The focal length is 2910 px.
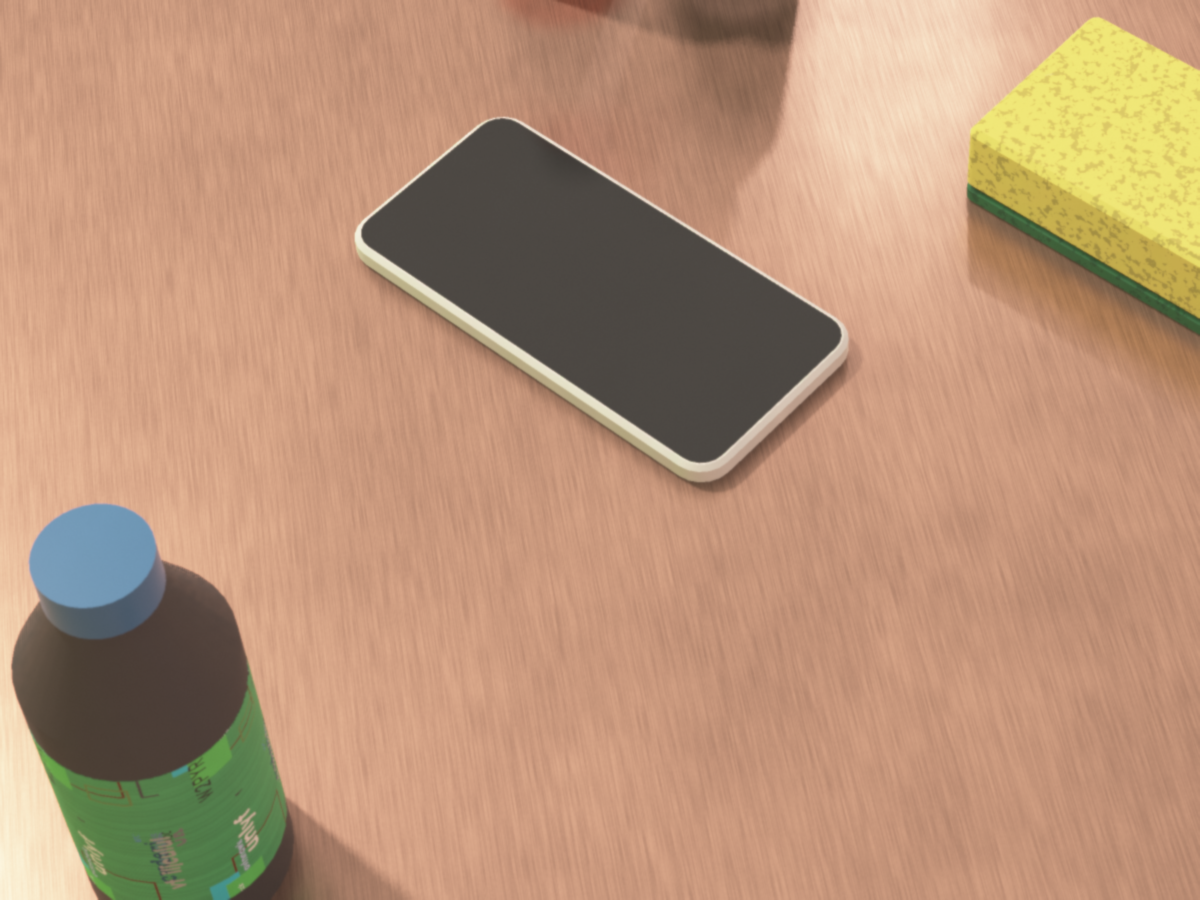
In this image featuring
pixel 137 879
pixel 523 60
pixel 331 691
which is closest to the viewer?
pixel 137 879

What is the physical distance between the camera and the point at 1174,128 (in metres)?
0.890

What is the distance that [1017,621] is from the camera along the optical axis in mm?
821

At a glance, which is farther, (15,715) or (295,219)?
(295,219)

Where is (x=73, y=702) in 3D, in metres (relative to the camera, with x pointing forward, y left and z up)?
(0.695, 0.126, -0.060)

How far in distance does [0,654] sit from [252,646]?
0.238 feet

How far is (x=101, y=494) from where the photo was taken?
867 mm

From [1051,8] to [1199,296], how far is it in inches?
5.74

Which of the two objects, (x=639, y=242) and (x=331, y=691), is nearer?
(x=331, y=691)

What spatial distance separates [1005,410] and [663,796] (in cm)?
16.6

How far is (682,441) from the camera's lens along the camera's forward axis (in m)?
0.856

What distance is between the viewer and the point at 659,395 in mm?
867

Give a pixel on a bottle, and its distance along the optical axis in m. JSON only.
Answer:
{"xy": [148, 718], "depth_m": 0.696}

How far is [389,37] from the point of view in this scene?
0.977 metres

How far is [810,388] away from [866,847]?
6.08 inches

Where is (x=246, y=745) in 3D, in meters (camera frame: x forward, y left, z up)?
(0.730, 0.089, -0.074)

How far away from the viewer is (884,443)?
86.2 cm

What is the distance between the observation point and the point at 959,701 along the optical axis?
806 millimetres
